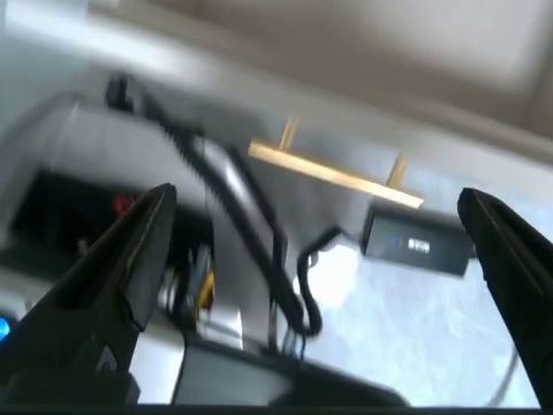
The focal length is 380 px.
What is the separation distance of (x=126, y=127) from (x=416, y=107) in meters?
0.489

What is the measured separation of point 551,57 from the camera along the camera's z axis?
1.074ft

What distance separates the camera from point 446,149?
20.6cm

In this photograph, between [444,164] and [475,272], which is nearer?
[444,164]

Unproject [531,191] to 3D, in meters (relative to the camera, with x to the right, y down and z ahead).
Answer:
(0.148, -0.009, 0.211)

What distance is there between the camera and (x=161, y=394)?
33.7 centimetres

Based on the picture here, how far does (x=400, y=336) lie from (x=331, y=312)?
16.3 cm

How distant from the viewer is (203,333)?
344mm

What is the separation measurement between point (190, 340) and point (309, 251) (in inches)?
19.66

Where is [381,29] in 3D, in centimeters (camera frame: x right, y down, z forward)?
(10.0, -16.8, 35.1)

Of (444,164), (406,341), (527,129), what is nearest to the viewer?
(444,164)

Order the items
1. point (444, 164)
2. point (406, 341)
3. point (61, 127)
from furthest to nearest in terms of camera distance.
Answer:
1. point (406, 341)
2. point (61, 127)
3. point (444, 164)

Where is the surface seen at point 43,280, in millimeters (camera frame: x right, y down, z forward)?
(-215, 68, 357)

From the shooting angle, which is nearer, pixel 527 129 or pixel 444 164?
pixel 444 164

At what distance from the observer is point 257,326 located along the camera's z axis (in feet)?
1.869

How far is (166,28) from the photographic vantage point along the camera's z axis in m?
0.224

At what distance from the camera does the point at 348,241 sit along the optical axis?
795 millimetres

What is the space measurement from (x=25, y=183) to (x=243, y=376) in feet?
1.513

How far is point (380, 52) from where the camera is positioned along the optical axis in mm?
355

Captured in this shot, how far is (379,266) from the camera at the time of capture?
0.807 m

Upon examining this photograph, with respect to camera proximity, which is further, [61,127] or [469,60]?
[61,127]

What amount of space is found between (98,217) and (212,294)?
227 mm

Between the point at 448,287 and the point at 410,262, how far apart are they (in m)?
0.110
